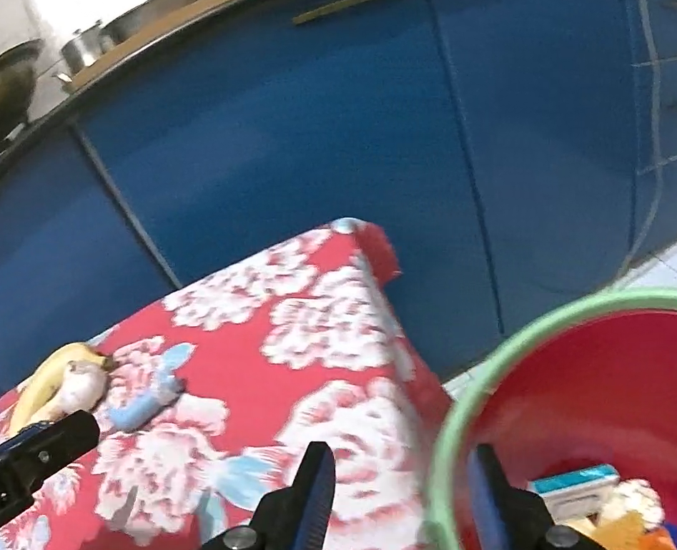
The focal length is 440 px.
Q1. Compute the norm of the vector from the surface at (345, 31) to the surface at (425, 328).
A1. Approx. 20.4 inches.

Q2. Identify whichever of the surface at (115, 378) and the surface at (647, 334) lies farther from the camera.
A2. The surface at (115, 378).

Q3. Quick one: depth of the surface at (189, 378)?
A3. Approx. 12.8 inches.

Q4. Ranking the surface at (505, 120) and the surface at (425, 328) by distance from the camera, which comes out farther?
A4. The surface at (425, 328).

